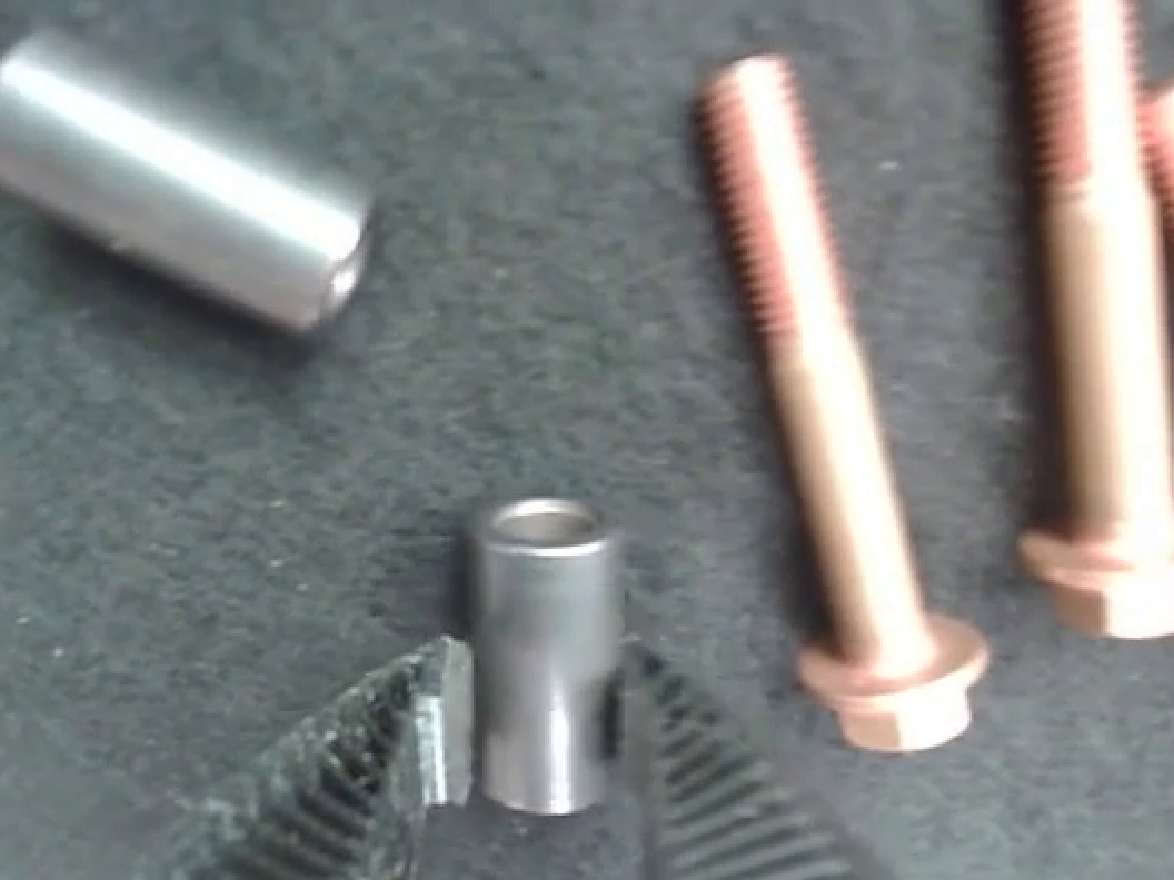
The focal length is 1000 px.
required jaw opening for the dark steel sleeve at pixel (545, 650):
1.9 centimetres
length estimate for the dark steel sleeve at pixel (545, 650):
4.0 centimetres
